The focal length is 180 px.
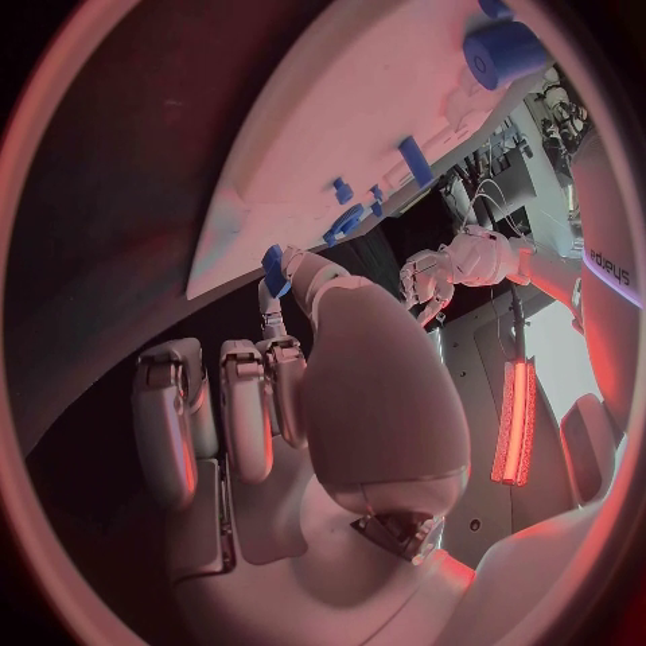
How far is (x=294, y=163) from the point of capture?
77 millimetres

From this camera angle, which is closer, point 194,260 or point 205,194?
point 205,194

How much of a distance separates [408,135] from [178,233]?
17.6cm

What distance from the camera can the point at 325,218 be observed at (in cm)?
22.7

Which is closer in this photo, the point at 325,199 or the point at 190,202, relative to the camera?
the point at 190,202

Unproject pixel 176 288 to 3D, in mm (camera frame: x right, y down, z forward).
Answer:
(-125, -24, 132)

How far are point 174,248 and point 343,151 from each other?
4.58 inches

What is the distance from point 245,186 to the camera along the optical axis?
0.237 feet

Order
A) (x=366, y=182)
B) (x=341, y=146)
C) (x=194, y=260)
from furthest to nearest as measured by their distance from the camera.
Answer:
(x=366, y=182) > (x=194, y=260) > (x=341, y=146)

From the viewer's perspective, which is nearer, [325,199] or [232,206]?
[232,206]

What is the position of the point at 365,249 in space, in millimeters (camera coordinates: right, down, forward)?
(454, -561, 1663)

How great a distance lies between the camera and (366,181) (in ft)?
0.59

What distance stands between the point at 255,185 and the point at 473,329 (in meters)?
3.27

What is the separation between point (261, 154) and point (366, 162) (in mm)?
99

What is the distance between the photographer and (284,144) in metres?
0.06

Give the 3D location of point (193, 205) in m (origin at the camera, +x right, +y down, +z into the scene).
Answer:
(-0.068, -0.051, 0.077)

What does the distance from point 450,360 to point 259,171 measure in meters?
2.93

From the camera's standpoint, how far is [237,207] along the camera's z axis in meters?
0.10

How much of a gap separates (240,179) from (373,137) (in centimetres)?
8.5

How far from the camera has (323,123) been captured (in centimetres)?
6.1

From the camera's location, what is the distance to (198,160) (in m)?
0.06

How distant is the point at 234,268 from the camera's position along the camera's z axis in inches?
6.84

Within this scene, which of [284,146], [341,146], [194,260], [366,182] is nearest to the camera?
[284,146]
